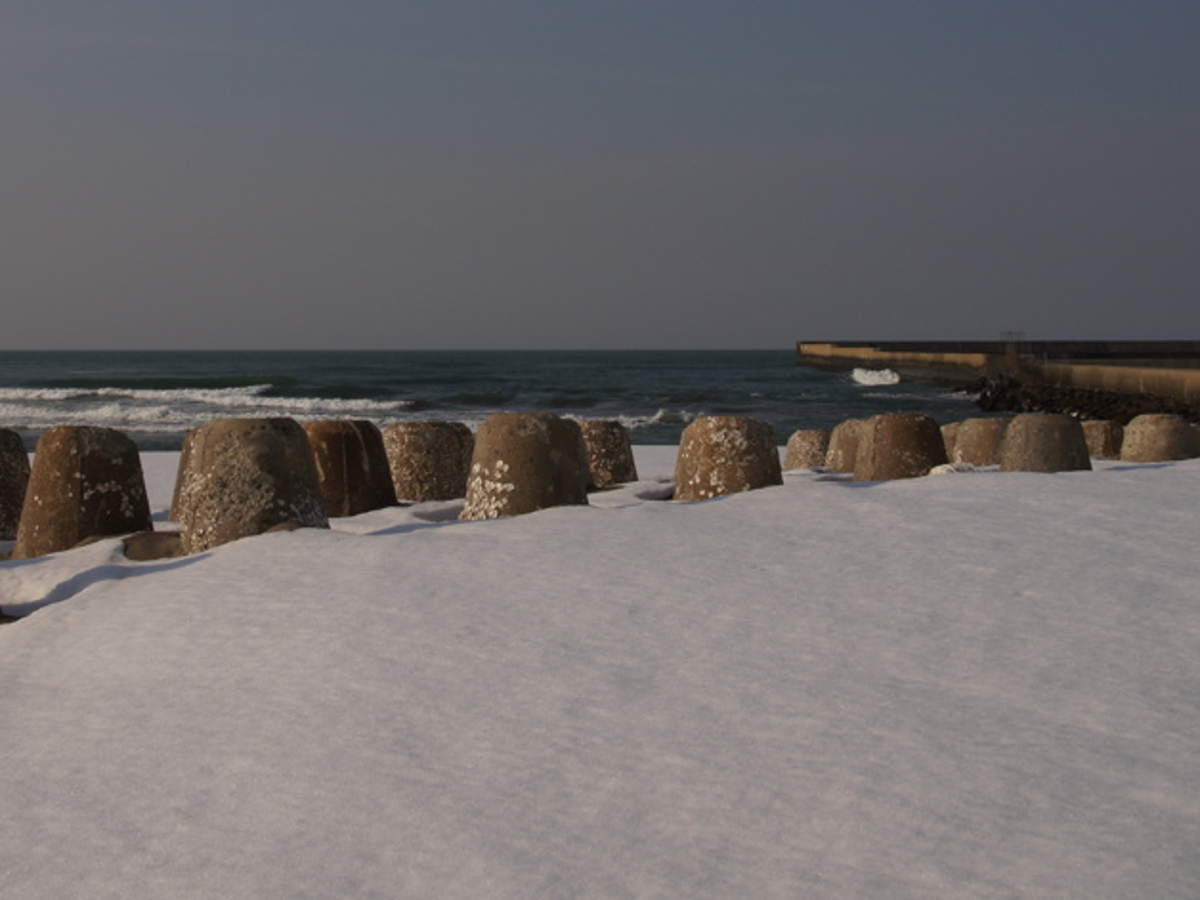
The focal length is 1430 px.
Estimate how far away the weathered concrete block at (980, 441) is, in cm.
868.8
